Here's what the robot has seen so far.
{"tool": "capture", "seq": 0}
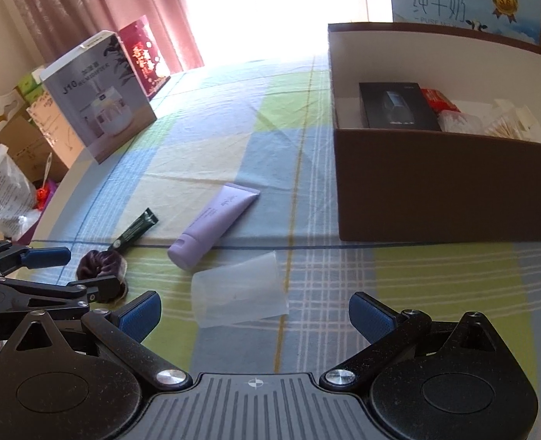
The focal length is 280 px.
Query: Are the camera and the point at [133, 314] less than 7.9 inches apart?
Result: yes
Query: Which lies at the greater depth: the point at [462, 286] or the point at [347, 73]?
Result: the point at [347, 73]
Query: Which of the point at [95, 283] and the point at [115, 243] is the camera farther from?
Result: the point at [115, 243]
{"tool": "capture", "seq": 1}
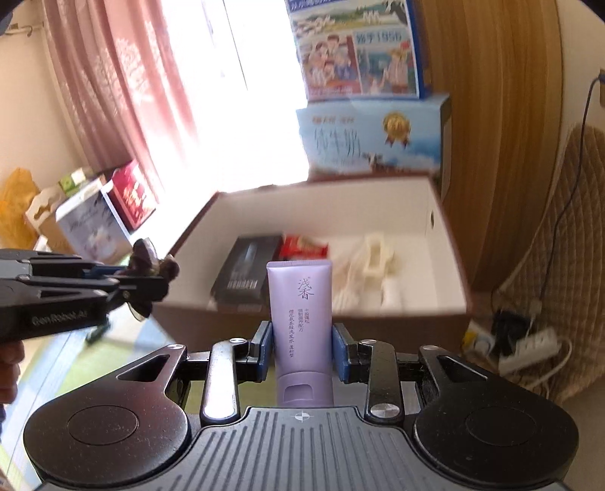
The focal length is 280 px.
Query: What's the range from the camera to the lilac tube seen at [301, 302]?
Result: around 4.9 inches
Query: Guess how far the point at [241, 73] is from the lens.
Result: around 52.6 inches
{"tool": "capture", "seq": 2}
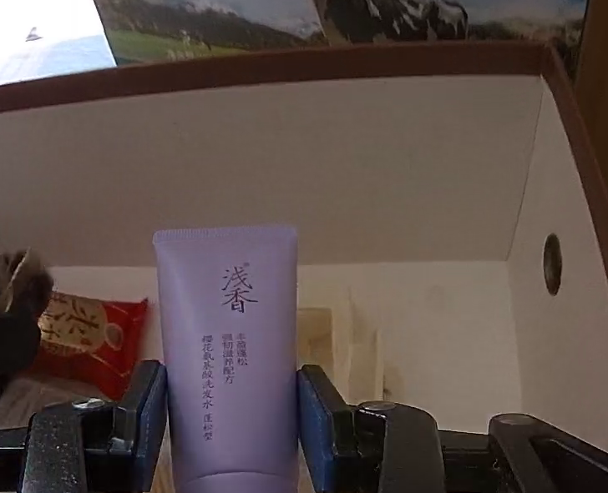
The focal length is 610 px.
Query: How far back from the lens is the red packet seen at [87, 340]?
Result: around 9.7 inches
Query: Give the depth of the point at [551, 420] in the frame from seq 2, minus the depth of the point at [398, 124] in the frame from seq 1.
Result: -7.7 inches
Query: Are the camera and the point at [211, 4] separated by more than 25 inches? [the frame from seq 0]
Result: yes
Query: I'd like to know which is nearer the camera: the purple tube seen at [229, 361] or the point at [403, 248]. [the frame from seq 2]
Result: the purple tube seen at [229, 361]
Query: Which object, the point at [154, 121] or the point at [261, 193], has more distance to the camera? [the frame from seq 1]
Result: the point at [154, 121]
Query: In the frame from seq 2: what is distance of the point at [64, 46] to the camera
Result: around 17.1 inches
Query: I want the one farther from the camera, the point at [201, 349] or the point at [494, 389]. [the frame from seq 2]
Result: the point at [494, 389]
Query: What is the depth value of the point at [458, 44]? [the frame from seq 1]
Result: around 15.0 inches
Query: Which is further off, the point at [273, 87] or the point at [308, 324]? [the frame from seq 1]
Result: the point at [273, 87]
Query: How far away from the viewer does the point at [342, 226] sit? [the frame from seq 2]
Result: around 10.1 inches
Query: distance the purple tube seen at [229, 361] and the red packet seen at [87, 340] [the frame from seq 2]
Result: around 5.5 inches
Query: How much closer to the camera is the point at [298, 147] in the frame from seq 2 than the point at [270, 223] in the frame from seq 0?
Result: 2.3 inches
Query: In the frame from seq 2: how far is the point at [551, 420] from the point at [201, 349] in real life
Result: around 5.0 inches
